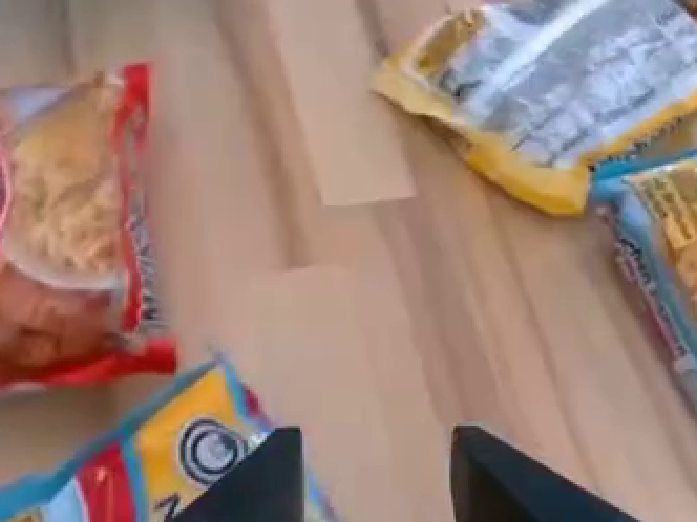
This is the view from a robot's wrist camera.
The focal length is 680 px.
Measuring the gap starting at the blue-edged packet at pixel <158, 485> and ending at the gripper, which direction would the ruler point, from the camera's view, right or left?
(a) right
(b) left
Answer: (a) right
On a centred gripper, which side is a bumper pad against the blue-edged packet at pixel <158, 485> least needed, right or left?
(a) left
(b) right
Answer: (b) right
